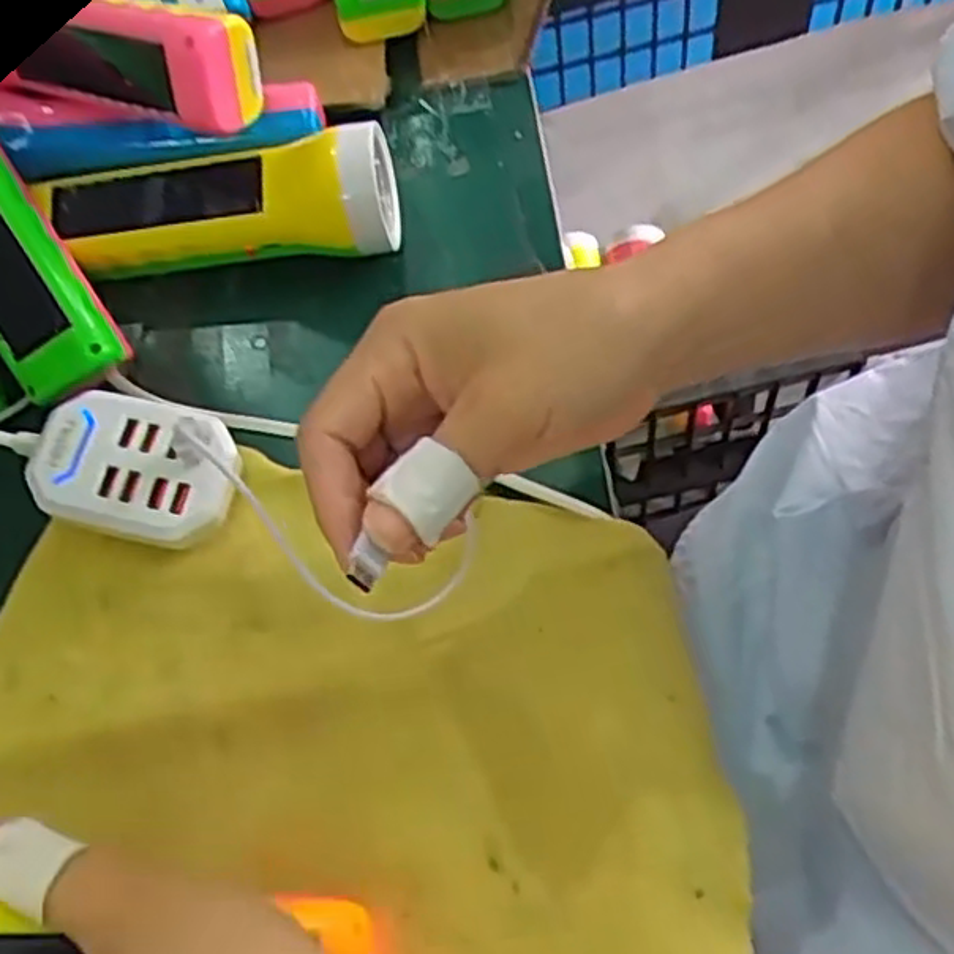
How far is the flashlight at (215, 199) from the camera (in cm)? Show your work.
Opposite edges: (61, 240), (396, 185)
Real size ≈ 14.8 cm
Apparent size = √((396 - 61)² + (240 - 185)²) = 339 px
Focal length ≈ 990 px
Distance from the camera = focal length · real size / apparent size = 990 · 14.8 / 339 = 43.2 cm
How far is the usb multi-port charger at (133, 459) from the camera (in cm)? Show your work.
Opposite edges: (36, 441), (233, 495)
Real size ≈ 7.9 cm
Apparent size = √((233 - 36)² + (495 - 441)²) = 204 px
Distance from the camera = focal length · real size / apparent size = 990 · 7.9 / 204 = 38.3 cm
